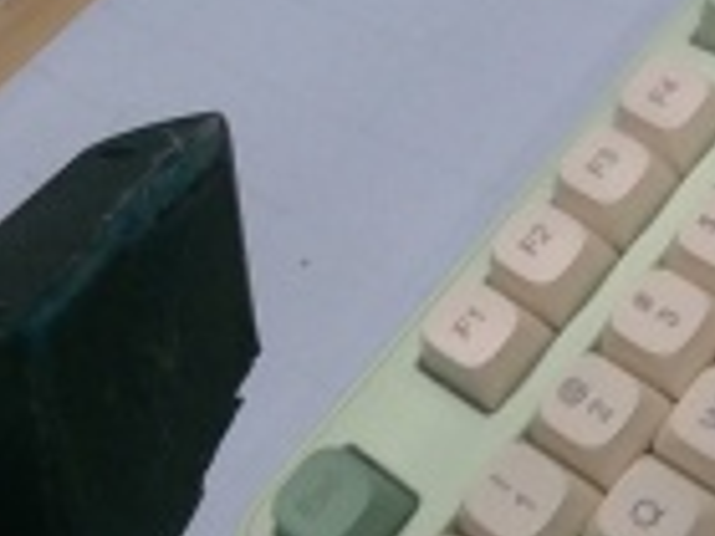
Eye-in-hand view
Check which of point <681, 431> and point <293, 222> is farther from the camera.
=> My answer is point <293, 222>.
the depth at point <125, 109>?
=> Roughly 14.0 in.
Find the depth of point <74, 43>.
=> About 15.5 in.
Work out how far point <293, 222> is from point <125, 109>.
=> The distance is about 3.6 in.
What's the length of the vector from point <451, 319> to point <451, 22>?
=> The distance is about 5.4 in.
